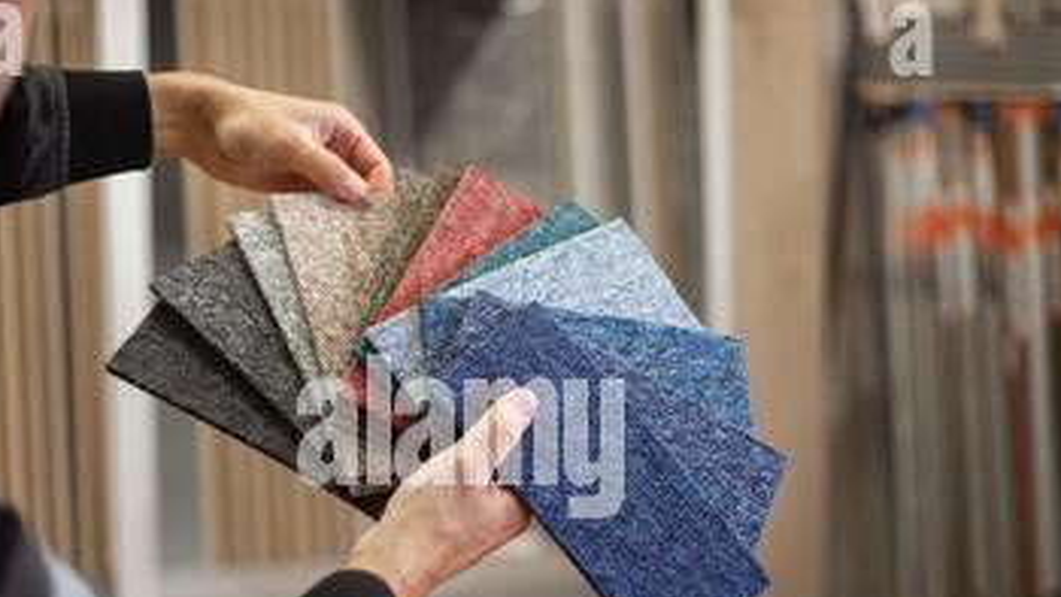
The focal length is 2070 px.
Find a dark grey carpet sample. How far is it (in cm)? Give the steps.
Location: (210, 392)
Endpoints: (134, 334), (380, 513)
Size in pixels = √((380 - 134)² + (513 - 334)²) = 304 px
Physical size ≈ 17.2 cm
Distance = focal length × physical size / size in pixels = 2070 × 17.2 / 304 = 117.1 cm
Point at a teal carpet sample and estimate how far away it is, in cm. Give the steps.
Location: (510, 250)
Endpoints: (359, 353), (580, 207)
Size in pixels = √((580 - 359)² + (353 - 207)²) = 265 px
Physical size ≈ 14.2 cm
Distance = focal length × physical size / size in pixels = 2070 × 14.2 / 265 = 110.9 cm
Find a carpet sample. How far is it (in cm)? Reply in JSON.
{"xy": [653, 516], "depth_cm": 110.9}
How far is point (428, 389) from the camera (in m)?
1.093
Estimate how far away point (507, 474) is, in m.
1.069
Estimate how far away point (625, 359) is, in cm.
111.5
